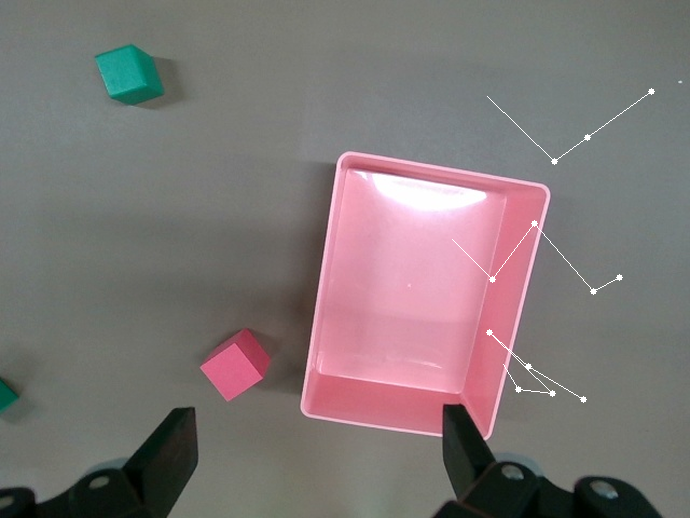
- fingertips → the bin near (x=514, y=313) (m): 0.39
